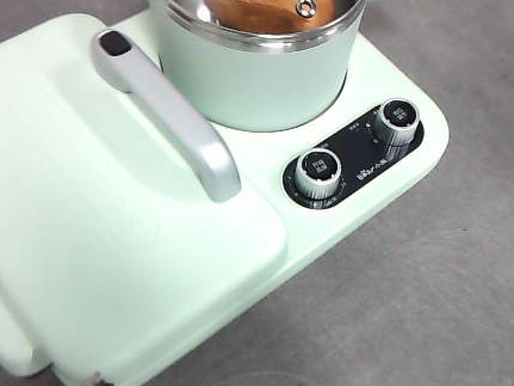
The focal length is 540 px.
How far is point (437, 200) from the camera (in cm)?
48.9
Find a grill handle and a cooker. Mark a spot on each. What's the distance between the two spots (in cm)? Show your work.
Grill handle: pixel (169, 115), depth ≈ 33.6 cm
Cooker: pixel (81, 218), depth ≈ 34.1 cm
Difference in the image plane ≈ 8.5 cm
Depth difference = 34.1 − 33.6 = 0.5 cm
Total distance = √(difference in the image plane² + depth difference²) = √(8.5² + 0.5²) = 8.5 cm
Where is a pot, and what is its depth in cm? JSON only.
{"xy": [253, 75], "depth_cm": 36.9}
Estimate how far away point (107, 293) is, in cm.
32.4
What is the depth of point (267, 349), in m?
0.411
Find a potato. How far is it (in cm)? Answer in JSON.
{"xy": [265, 0], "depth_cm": 37.1}
